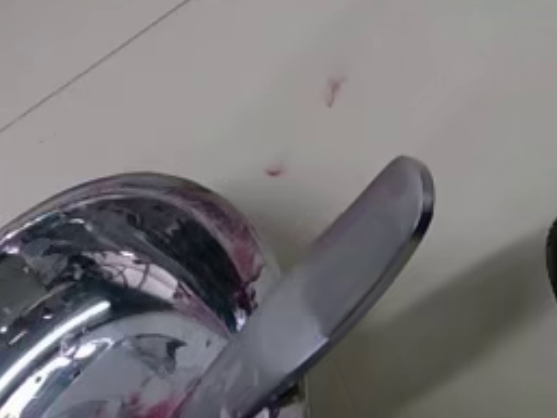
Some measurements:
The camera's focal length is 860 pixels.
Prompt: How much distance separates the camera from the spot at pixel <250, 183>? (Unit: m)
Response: 0.191 meters

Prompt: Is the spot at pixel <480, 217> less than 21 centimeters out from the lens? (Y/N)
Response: Y

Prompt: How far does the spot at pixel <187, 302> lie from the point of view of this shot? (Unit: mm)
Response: 165 millimeters

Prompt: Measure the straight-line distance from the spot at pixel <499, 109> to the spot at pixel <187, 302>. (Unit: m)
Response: 0.067 meters

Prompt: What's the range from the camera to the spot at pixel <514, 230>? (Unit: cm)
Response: 13.7 centimeters

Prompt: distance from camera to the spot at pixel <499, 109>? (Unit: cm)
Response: 15.4 centimeters

